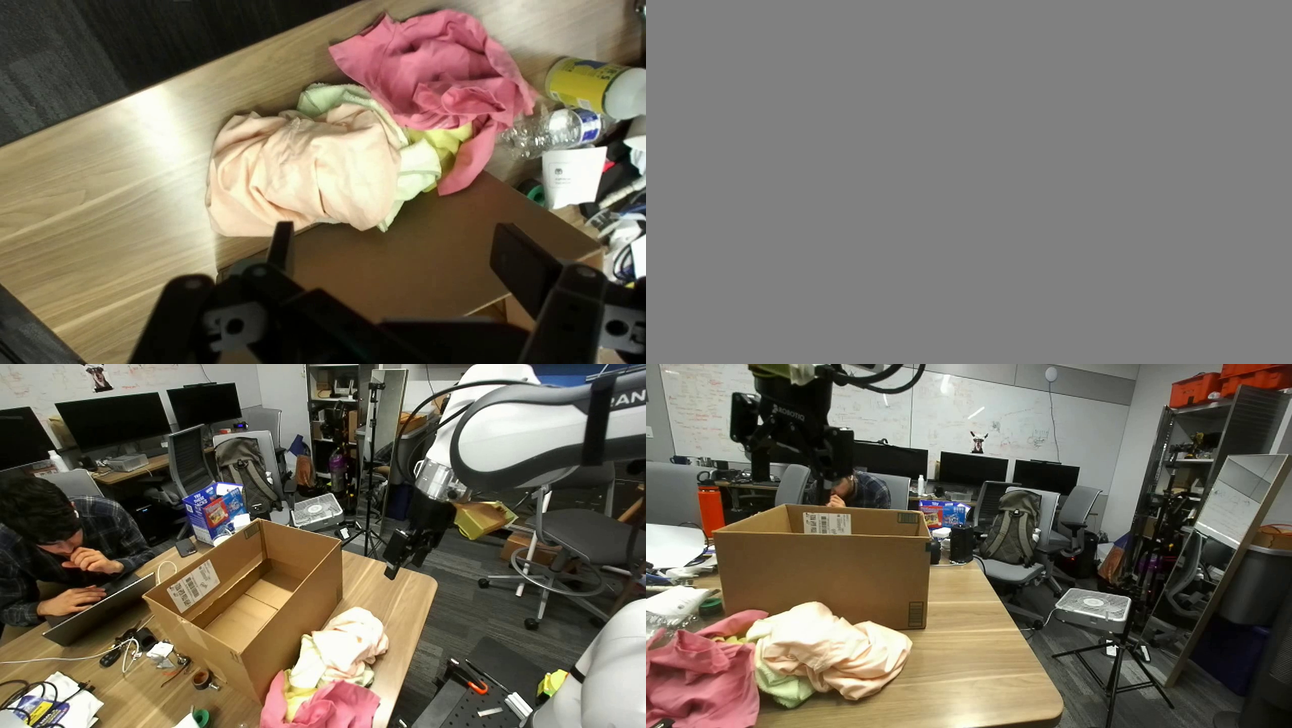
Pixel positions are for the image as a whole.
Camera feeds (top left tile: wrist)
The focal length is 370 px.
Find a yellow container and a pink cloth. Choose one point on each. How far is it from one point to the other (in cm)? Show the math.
Yellow container: pixel (580, 83), depth ~ 52.7 cm
Pink cloth: pixel (440, 66), depth ~ 51.5 cm
Offset in the image plane ~ 20.5 cm
Depth offset = 52.7 - 51.5 = 1.2 cm
Total distance = sqrt(offset in the image plane**2 + depth offset**2) = sqrt(20.5**2 + 1.2**2) = 20.5 cm
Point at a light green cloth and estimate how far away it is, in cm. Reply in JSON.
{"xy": [416, 167], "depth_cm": 51.2}
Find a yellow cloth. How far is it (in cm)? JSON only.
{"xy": [447, 143], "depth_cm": 56.8}
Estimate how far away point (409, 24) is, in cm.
50.4
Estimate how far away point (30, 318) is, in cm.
141.2
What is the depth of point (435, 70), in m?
0.515
